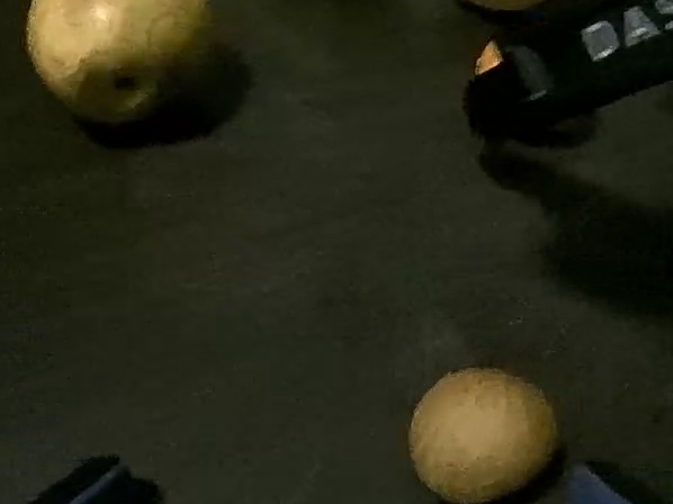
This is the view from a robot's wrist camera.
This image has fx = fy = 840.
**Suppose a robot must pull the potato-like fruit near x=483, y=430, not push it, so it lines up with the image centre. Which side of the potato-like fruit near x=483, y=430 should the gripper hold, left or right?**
left

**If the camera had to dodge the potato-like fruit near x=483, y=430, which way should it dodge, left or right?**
left

